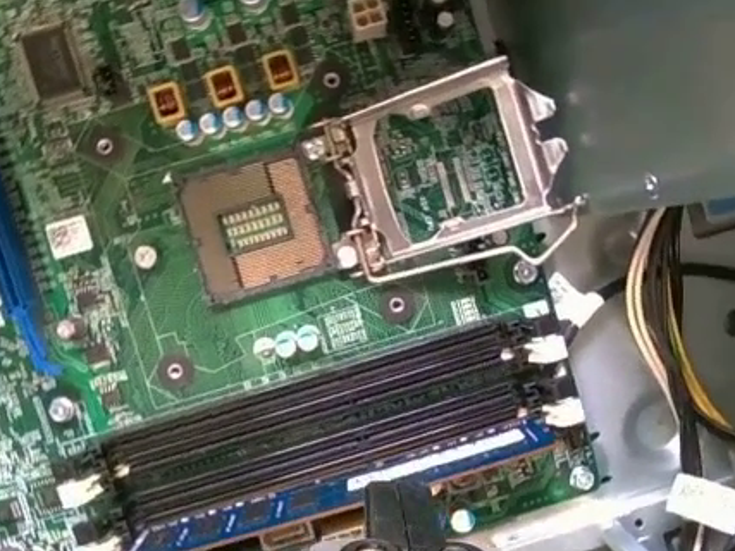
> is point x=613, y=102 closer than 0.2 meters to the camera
Yep
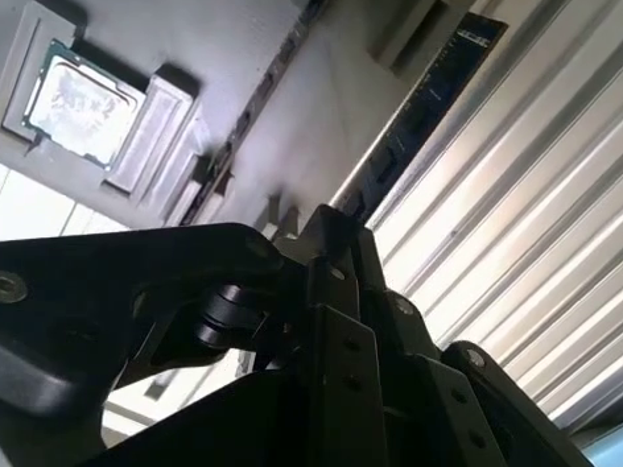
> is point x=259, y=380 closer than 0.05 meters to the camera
Nope
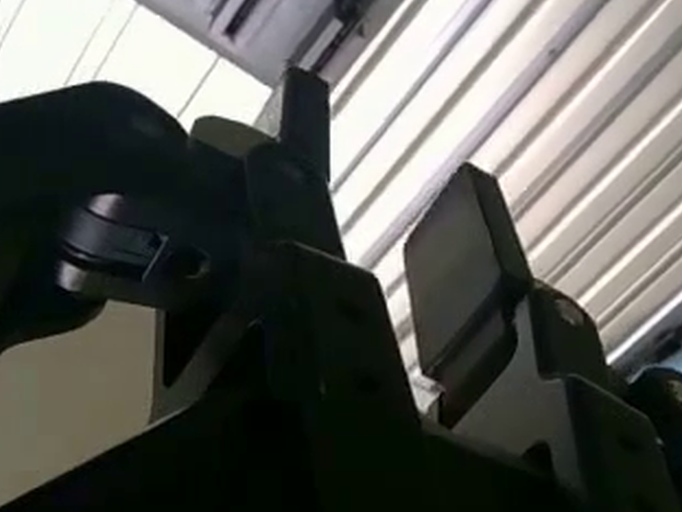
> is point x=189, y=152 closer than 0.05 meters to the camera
Nope
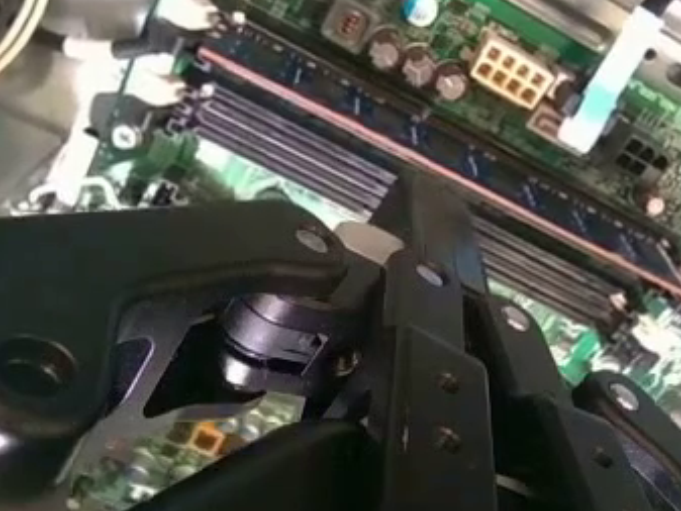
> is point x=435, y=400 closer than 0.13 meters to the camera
Yep
